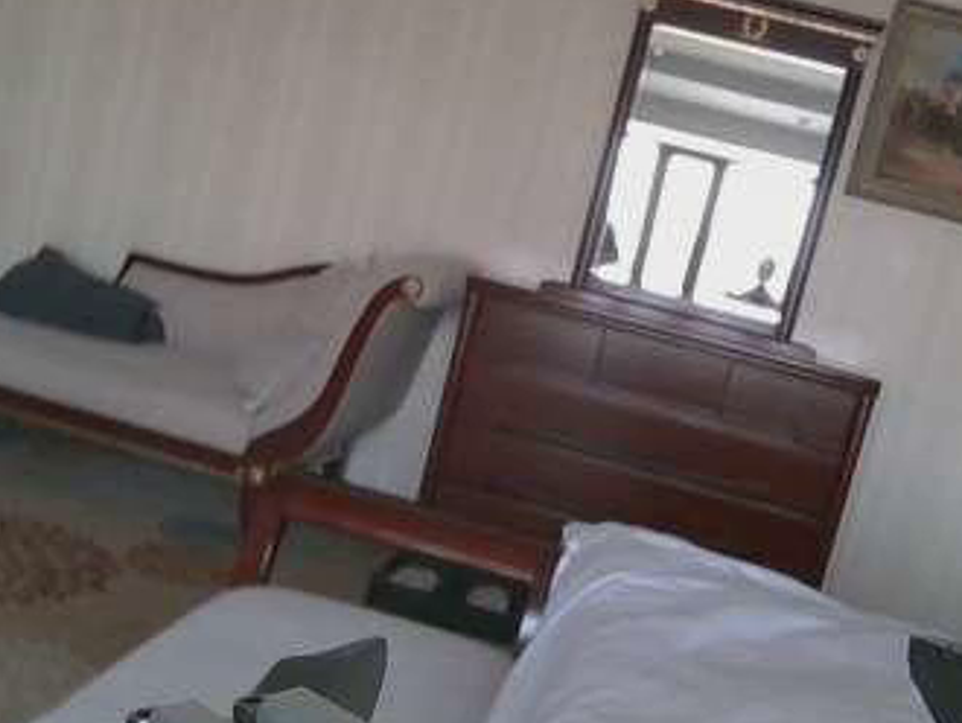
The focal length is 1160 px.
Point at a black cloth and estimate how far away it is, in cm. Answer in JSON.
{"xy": [48, 287], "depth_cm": 337.6}
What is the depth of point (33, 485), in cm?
310.5
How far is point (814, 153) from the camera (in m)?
3.450
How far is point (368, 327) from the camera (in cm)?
290.8
